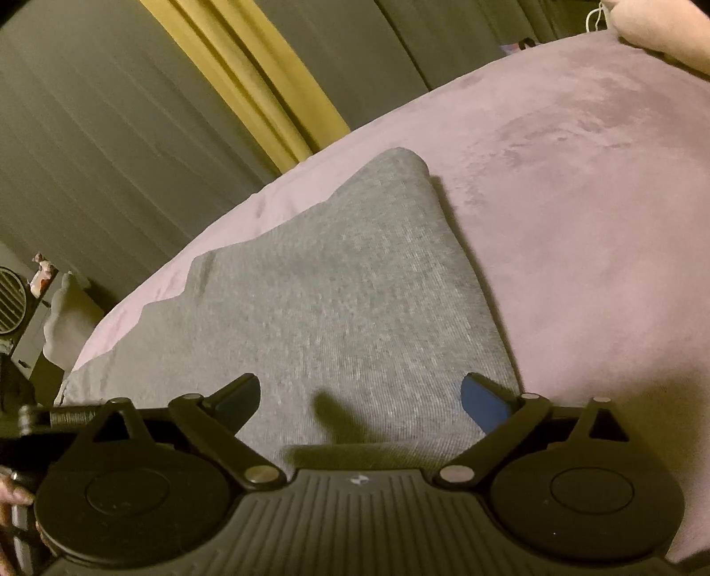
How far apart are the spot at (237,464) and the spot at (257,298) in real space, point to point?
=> ~0.217 m.
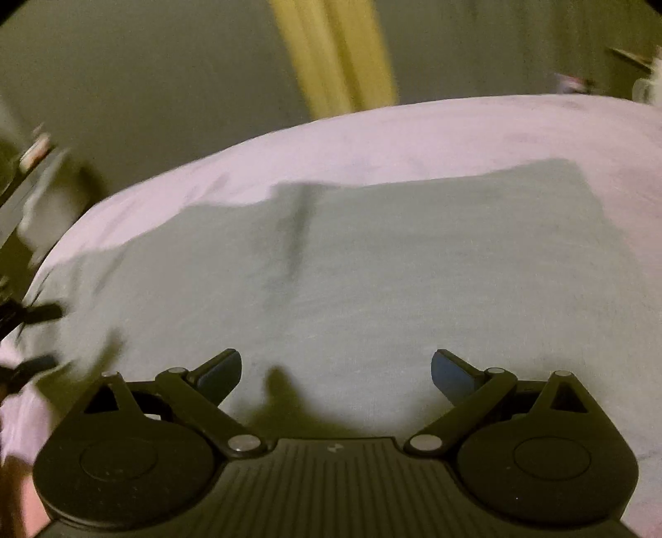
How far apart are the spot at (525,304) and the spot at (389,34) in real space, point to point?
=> ~1.028 m.
